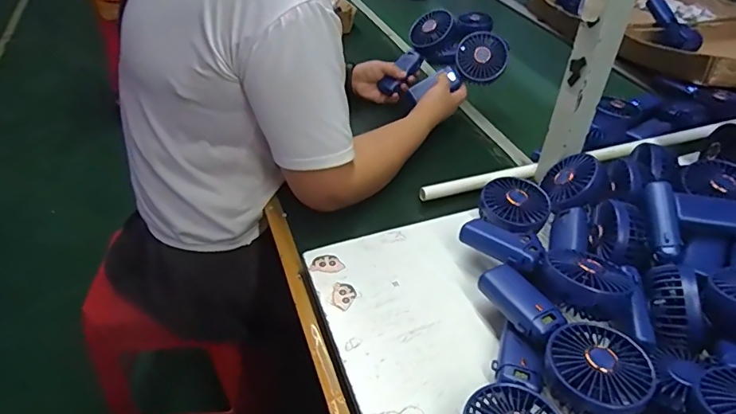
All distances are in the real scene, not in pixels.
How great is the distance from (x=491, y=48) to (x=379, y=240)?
456 mm

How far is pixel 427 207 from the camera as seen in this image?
28.46 inches

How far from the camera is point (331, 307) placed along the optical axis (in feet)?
1.77

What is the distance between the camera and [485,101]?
154.8 centimetres

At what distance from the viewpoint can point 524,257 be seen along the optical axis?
0.52 meters

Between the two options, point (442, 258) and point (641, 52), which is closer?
point (442, 258)

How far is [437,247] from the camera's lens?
0.61 meters

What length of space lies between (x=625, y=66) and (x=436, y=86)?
0.61 meters

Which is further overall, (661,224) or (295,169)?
(295,169)

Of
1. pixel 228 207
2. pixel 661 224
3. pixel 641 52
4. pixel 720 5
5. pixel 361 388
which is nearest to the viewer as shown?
pixel 361 388

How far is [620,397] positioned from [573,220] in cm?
25.7

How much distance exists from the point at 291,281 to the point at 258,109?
0.22m

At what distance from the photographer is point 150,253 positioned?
0.84 meters

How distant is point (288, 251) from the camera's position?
0.66m

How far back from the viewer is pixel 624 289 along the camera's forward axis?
471mm

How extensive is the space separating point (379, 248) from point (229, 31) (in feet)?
1.02

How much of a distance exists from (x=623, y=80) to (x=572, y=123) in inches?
26.12

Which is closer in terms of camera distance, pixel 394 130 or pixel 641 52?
pixel 394 130

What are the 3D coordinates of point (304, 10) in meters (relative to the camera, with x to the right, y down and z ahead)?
(-0.071, -0.219, 0.536)

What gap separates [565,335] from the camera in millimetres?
444

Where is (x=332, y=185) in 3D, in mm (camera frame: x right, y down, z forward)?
(-48, -30, 650)

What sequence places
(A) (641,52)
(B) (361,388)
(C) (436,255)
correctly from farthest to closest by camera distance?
(A) (641,52), (C) (436,255), (B) (361,388)

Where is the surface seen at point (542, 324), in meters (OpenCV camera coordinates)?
(0.168, 0.113, 0.464)
